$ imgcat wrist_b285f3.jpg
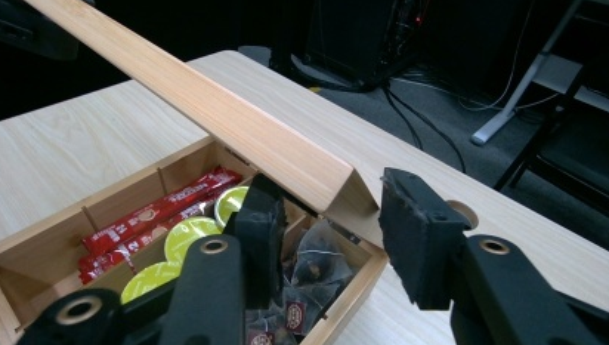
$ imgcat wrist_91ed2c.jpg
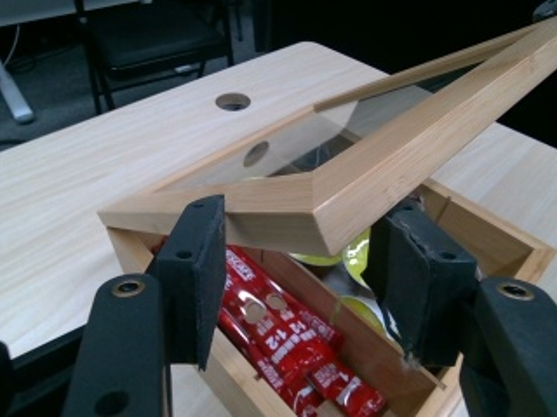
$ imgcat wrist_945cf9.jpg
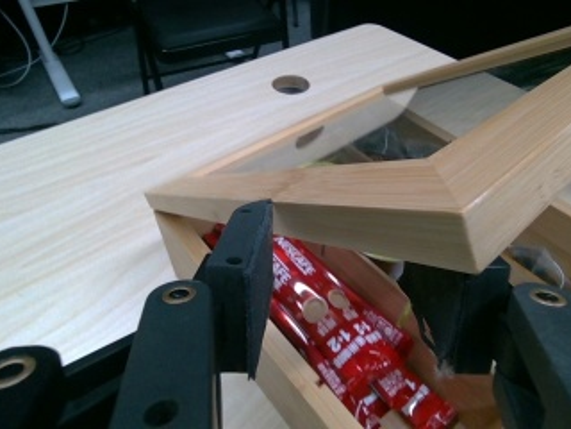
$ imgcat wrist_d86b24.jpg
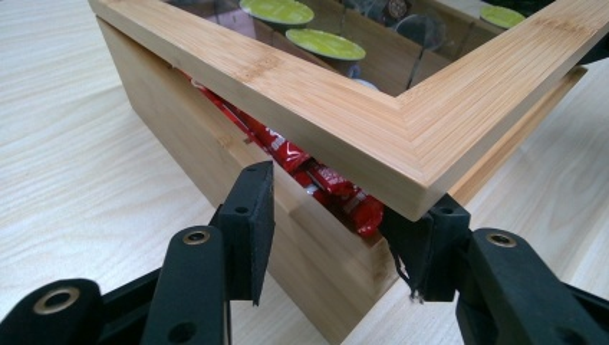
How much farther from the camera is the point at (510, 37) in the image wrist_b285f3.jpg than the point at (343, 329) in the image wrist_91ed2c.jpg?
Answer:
144.1 centimeters.
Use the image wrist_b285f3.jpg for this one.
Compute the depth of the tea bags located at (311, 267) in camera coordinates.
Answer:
26.3 centimeters.
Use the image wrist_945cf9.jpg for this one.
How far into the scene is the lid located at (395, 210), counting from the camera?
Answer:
7.8 centimeters.
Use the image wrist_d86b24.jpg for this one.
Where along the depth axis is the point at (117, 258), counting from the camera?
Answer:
17.1 centimeters.
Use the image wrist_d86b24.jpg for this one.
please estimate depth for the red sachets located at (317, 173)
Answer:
16.9 centimeters.
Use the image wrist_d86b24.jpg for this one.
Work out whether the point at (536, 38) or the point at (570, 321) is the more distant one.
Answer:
The point at (536, 38).
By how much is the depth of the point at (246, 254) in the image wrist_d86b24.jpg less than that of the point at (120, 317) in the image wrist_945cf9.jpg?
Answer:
21.0 centimeters.
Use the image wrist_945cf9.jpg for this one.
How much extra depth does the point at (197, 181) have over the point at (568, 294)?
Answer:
15.6 centimeters.
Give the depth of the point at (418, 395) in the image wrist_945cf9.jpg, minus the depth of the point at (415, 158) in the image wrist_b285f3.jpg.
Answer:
-26.1 centimeters.
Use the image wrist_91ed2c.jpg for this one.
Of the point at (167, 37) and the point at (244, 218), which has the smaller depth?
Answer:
The point at (244, 218).
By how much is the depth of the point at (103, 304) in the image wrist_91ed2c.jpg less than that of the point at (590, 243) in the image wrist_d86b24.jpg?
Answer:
14.2 centimeters.
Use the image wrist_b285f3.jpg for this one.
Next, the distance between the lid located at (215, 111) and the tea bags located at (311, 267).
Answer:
19.5 centimeters.
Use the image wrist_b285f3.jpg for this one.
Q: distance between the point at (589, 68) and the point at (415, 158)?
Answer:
63.6 centimeters.
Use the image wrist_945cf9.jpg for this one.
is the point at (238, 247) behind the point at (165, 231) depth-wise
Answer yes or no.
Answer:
No.
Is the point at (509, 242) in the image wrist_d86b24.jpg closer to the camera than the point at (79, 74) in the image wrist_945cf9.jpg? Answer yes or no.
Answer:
Yes.
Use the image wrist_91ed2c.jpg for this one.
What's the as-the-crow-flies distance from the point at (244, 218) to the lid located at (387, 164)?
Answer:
4.1 centimeters.
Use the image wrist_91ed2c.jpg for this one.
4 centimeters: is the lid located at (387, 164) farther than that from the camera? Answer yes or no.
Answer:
Yes.
